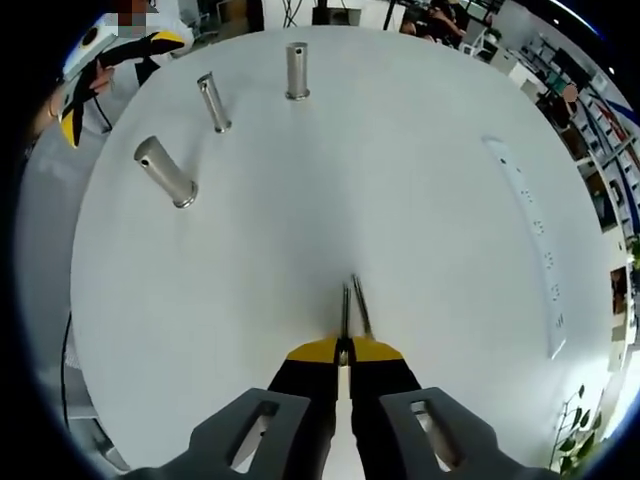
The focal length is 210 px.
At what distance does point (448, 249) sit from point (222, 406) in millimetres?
207

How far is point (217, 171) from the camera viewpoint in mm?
152

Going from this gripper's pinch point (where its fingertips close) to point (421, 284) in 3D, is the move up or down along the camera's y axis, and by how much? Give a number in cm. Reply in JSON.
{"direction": "up", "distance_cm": 3.3}

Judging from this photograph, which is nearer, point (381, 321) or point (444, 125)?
point (381, 321)

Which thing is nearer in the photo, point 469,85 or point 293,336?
point 293,336

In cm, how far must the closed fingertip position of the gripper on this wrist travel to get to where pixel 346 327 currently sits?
1.0

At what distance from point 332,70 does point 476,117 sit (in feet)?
0.714

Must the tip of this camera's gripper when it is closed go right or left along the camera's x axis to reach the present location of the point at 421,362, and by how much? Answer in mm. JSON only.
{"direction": "right", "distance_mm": 57}

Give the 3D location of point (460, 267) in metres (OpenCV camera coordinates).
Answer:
(0.100, 0.019, 0.145)

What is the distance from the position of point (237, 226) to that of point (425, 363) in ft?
0.544

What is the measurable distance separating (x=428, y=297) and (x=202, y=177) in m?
0.203

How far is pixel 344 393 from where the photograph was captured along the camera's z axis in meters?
0.113

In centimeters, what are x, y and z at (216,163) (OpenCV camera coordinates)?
(-10.2, -7.0, 15.5)

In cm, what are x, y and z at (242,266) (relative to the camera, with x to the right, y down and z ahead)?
(-6.1, 1.5, 13.2)

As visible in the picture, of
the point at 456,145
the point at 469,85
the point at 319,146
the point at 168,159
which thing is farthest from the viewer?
the point at 469,85

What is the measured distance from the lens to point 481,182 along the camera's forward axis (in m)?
0.175

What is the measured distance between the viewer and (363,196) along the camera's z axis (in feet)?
0.508

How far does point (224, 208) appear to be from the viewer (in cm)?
14.3

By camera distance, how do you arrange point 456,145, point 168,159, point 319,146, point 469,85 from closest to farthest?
point 168,159, point 319,146, point 456,145, point 469,85

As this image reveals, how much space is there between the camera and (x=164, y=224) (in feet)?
0.442

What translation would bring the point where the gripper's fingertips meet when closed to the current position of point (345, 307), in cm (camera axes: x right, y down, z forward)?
(0.4, -2.1, 0.5)

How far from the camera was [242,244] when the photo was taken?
0.447ft

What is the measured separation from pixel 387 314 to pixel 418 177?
0.379 ft

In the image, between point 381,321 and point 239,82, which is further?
point 239,82

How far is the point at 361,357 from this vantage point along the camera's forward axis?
0.261ft

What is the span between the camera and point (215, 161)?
0.156 metres

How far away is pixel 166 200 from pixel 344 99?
0.205 meters
